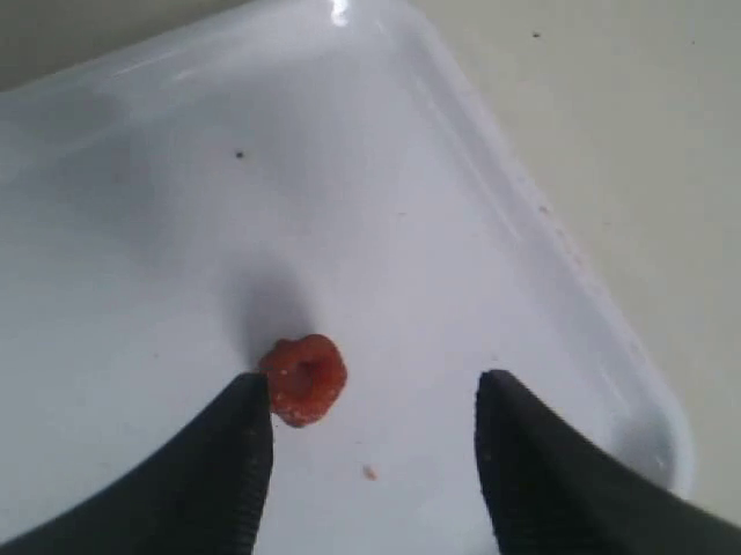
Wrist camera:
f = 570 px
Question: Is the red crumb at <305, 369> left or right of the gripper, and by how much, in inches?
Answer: left 0.7in

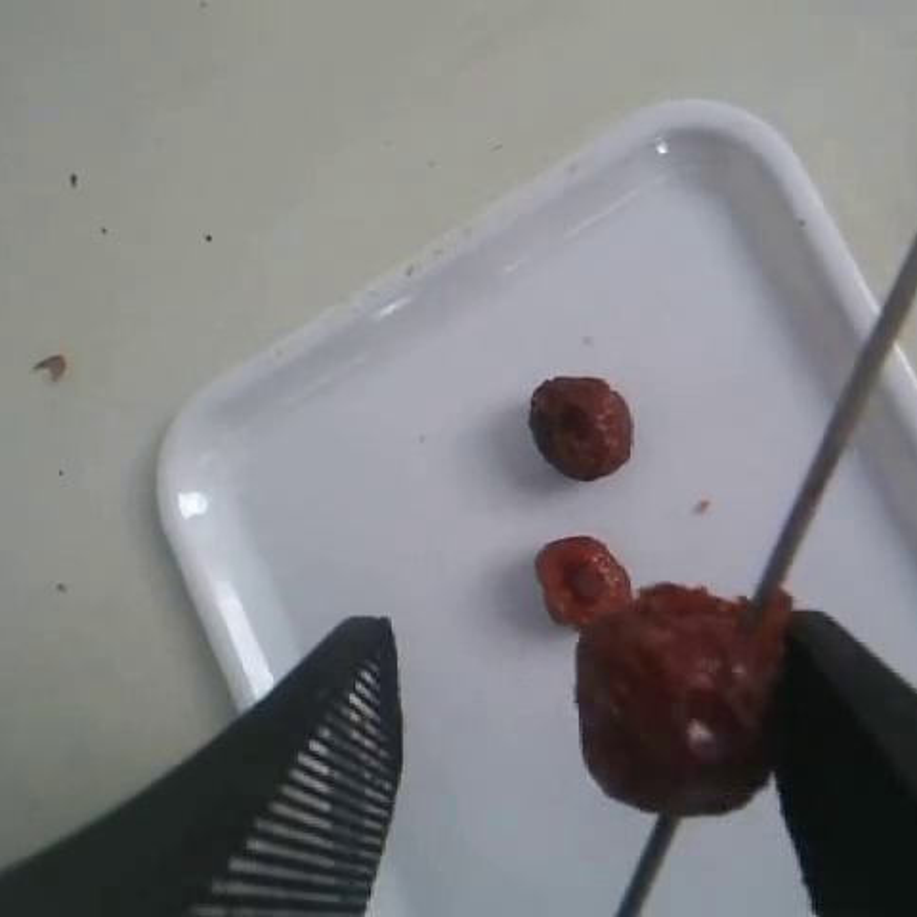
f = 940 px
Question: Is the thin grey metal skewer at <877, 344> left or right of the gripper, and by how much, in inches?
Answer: right 2.7in

